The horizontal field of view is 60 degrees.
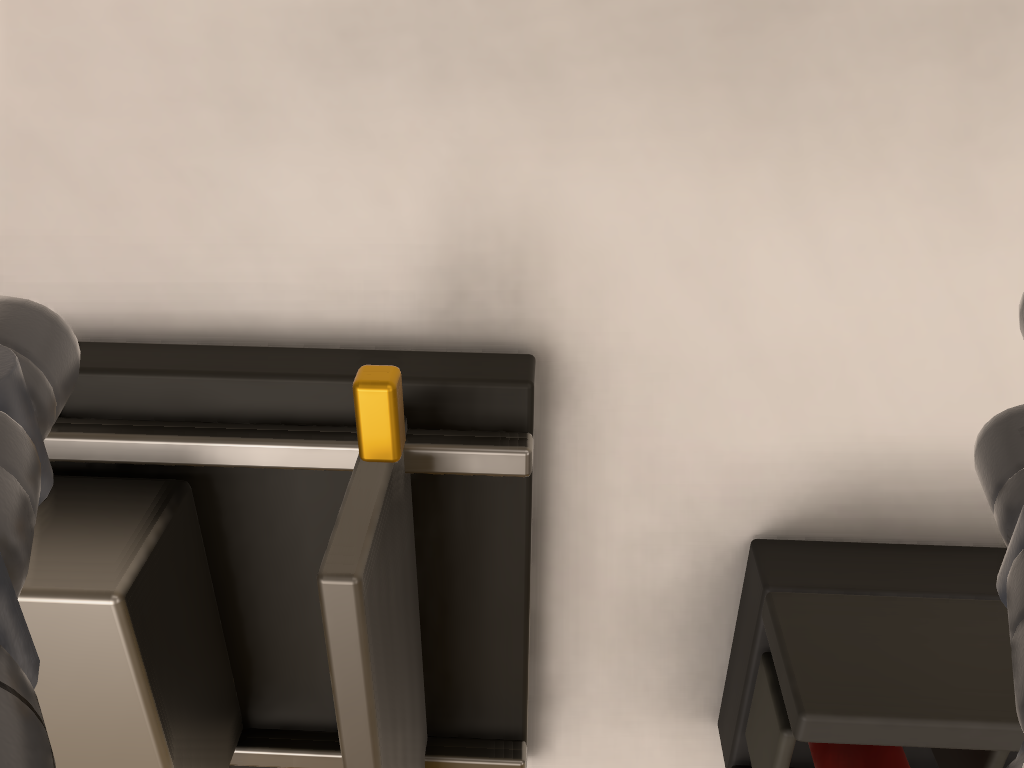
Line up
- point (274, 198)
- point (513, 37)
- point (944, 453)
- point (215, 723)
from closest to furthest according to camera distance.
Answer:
point (513, 37)
point (274, 198)
point (944, 453)
point (215, 723)

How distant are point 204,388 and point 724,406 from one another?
0.15 m

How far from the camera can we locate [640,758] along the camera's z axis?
1.126ft

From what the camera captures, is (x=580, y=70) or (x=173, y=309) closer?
(x=580, y=70)

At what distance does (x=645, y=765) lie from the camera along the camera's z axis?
0.34m

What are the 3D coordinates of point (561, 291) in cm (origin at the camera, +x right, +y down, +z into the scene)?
(1.4, -2.6, 24.5)

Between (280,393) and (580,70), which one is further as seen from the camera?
(280,393)

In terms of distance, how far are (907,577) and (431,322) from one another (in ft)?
0.53

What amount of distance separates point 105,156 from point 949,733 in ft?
0.86

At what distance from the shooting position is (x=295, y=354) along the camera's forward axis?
25.3 cm

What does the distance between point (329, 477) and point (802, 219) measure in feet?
0.49

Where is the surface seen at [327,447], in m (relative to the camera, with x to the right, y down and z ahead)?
(-0.050, 0.017, 0.242)

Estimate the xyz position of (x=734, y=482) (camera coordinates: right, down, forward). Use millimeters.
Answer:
(69, 30, 275)

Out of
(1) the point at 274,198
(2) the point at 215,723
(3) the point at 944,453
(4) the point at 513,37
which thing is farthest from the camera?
(2) the point at 215,723

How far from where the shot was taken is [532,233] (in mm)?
237

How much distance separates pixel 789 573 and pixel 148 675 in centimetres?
18.5

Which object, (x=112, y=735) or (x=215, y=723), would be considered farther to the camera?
(x=215, y=723)

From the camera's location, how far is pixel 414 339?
0.26 m

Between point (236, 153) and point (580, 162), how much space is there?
89 millimetres

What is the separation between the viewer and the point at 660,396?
261 mm

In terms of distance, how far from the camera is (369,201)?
235 millimetres

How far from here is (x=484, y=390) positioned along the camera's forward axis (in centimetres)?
24.1

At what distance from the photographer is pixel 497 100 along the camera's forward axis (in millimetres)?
220
